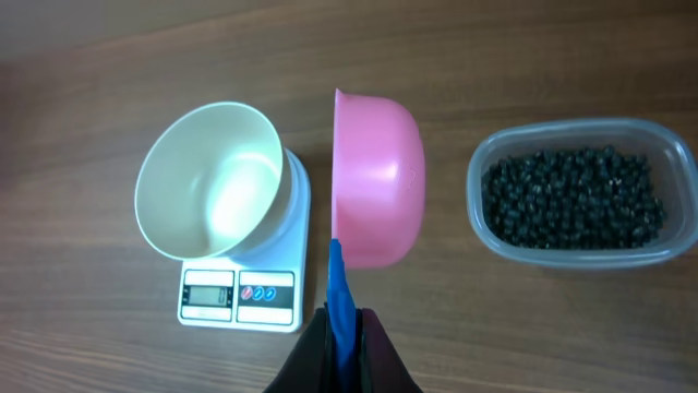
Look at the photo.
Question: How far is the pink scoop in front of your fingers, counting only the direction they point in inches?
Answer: 1.3 in along the approach axis.

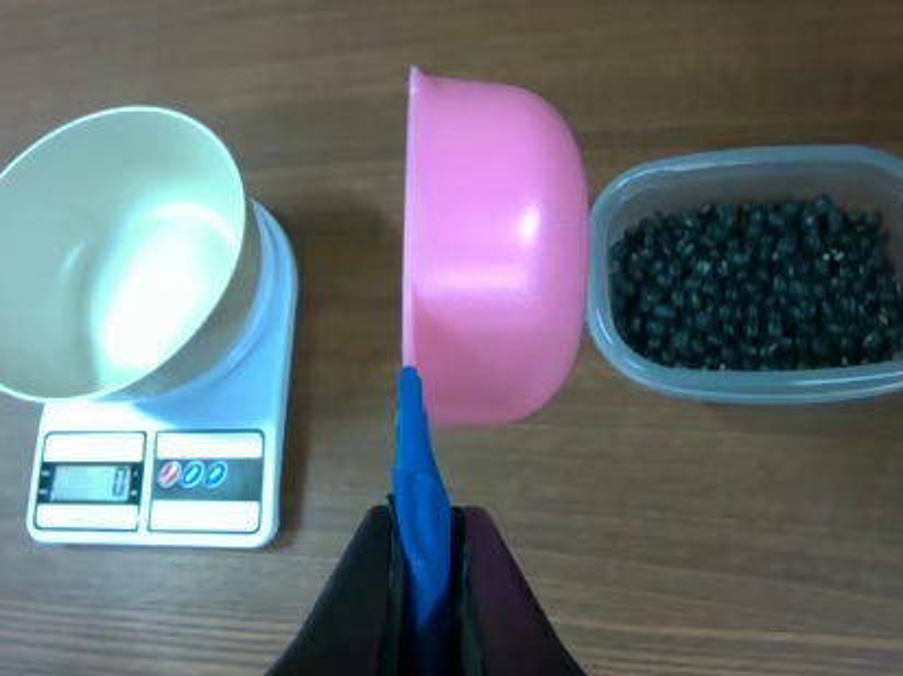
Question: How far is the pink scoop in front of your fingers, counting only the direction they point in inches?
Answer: 1.5 in along the approach axis.

